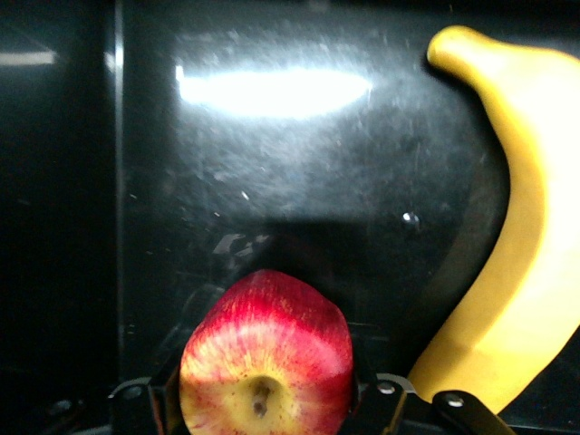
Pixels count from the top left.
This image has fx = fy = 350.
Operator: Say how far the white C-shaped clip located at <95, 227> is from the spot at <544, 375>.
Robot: I don't see the white C-shaped clip anywhere in the frame.
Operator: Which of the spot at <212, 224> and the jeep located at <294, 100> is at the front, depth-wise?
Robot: I can't tell, because I don't see any jeep.
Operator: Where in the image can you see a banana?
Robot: <517, 271>
